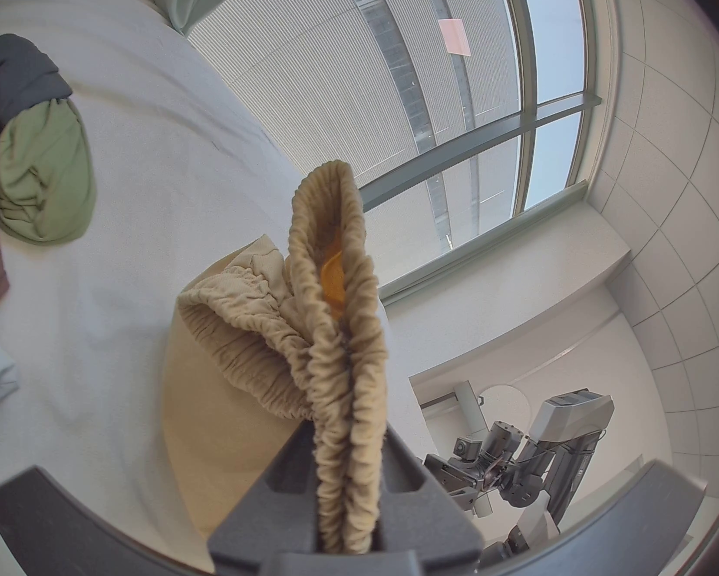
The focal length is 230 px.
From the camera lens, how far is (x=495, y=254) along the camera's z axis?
1.986 m

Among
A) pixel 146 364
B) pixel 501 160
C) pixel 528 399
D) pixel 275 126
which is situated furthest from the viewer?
pixel 528 399

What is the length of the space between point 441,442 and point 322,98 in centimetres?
313.9

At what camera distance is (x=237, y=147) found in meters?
0.464

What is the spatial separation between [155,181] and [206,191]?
96mm

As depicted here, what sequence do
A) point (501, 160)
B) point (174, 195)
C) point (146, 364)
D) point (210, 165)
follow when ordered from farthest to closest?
point (501, 160) > point (210, 165) > point (174, 195) > point (146, 364)

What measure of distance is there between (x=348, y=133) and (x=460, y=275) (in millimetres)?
1574

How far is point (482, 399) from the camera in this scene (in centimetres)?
218.0

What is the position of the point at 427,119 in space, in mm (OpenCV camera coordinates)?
(433, -1024, 1164)

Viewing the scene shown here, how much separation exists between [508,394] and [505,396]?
3.7 centimetres

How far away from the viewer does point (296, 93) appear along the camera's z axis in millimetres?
841

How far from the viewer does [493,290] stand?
1.912 metres

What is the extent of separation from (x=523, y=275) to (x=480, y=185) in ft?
2.989

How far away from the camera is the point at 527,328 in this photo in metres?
1.967

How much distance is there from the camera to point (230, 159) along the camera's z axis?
401 millimetres

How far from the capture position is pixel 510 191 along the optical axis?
1.804 m

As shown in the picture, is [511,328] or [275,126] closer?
[275,126]

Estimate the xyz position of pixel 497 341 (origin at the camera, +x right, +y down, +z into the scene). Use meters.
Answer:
(1.303, 0.494, 1.918)

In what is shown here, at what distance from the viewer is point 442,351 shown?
1.928 meters

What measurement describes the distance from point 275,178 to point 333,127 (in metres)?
0.696

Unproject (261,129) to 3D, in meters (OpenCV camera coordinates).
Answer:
(-0.380, -0.635, 0.733)

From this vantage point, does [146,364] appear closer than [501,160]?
Yes

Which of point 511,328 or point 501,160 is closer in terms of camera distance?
point 501,160
